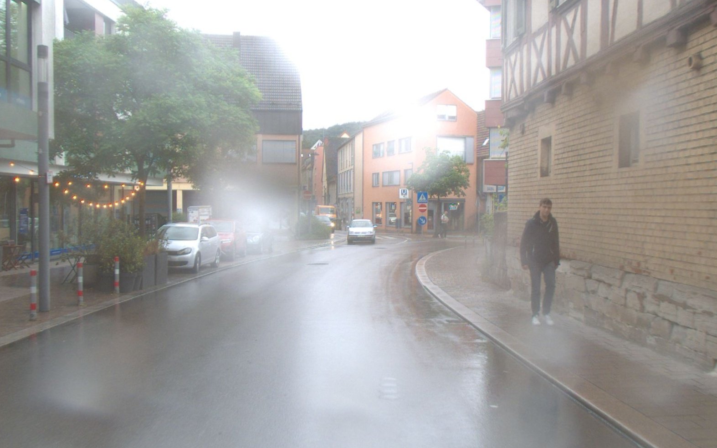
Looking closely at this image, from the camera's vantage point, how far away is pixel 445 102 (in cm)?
6663

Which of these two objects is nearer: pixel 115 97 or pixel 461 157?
pixel 115 97

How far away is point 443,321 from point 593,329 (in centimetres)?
241

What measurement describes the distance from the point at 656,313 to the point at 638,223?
119cm

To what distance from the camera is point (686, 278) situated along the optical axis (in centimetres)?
809

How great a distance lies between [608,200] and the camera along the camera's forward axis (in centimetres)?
1026

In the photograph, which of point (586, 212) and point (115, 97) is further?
point (115, 97)

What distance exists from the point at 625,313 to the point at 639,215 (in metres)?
1.24

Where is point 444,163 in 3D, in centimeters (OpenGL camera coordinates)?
(633, 424, -5442)

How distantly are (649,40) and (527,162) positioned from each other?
564 cm

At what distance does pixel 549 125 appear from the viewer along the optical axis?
1299 centimetres

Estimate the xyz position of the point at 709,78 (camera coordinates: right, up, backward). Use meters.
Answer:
(3.61, 1.42, -7.61)

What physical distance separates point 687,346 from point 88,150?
47.1ft

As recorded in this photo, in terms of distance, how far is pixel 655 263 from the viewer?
8.78 m

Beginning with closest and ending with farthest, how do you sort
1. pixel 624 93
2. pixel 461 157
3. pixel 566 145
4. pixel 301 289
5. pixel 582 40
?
pixel 624 93 < pixel 582 40 < pixel 566 145 < pixel 301 289 < pixel 461 157

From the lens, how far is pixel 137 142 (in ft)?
56.2

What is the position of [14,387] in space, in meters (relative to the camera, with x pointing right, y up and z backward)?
(-5.49, -2.49, -11.68)

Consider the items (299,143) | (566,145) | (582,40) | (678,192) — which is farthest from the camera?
(299,143)

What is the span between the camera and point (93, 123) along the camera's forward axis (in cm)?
1790

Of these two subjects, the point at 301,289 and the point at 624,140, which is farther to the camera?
the point at 301,289

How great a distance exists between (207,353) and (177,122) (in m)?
8.75

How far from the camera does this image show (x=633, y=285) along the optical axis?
9.31 meters

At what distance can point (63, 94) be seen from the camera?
17492 millimetres
